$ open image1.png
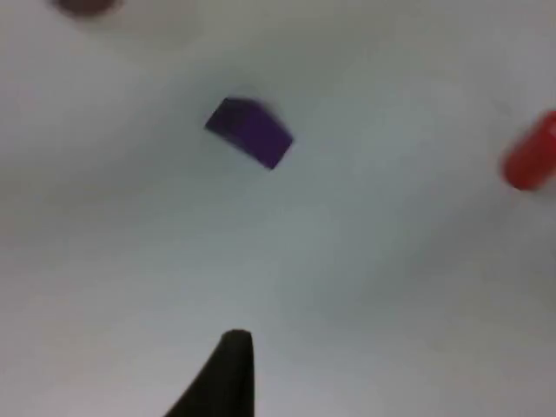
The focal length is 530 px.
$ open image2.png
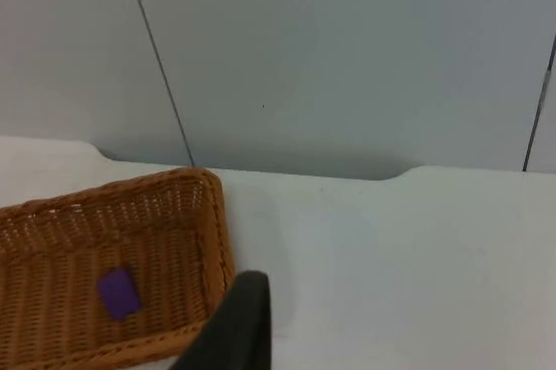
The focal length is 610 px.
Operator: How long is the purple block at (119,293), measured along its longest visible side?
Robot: 4.7 centimetres.
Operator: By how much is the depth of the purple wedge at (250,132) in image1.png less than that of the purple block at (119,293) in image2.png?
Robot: 25.2 centimetres.
